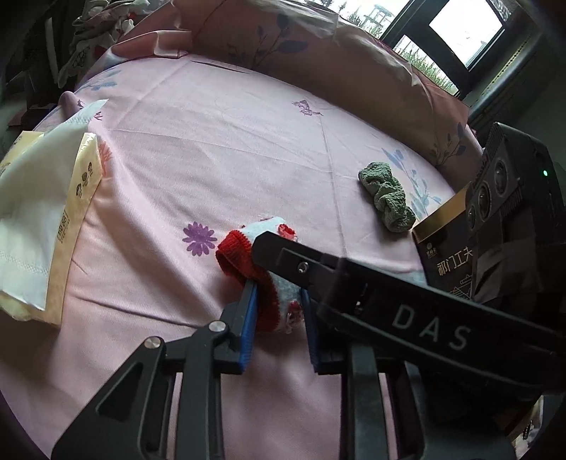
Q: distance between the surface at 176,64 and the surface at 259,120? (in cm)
20.4 centimeters
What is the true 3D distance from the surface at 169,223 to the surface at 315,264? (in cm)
11.3 centimeters
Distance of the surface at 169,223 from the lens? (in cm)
14.3 centimeters
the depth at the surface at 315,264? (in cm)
8.5 centimeters
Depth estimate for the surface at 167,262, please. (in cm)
11.9 centimeters
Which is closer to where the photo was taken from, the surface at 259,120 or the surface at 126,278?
the surface at 126,278
